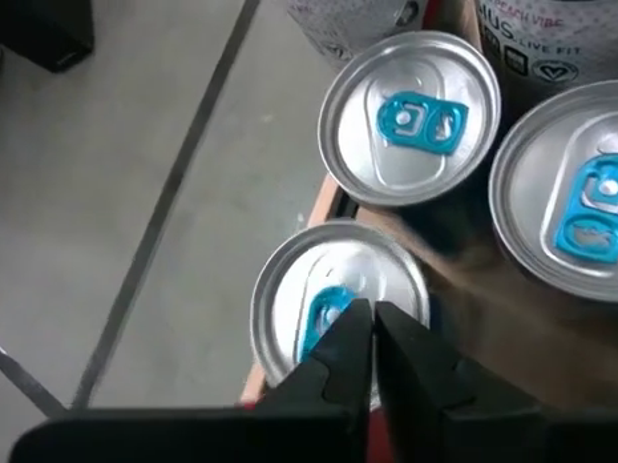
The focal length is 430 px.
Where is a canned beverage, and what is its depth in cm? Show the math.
Location: (411, 111)
Opposite edges: (393, 210), (424, 32)
Apparent size = sqrt((424 - 393)^2 + (210 - 32)^2) = 181 px
Real size: about 5.0 cm
Depth = focal length * real size / apparent size = 430 * 5.0 / 181 = 11.9 cm
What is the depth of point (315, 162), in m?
1.32
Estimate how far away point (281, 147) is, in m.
1.39
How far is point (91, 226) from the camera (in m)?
1.69
